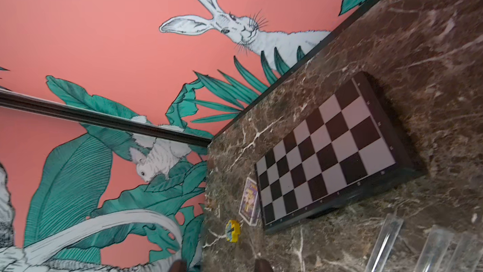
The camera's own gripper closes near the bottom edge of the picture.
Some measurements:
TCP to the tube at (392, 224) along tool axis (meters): 0.138
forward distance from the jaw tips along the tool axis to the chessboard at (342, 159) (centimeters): 20.7
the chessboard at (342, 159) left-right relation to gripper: right
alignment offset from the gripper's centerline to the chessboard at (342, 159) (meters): 0.170 right and 0.082 down
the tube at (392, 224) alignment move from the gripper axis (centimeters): 20.6 right and 12.3 down
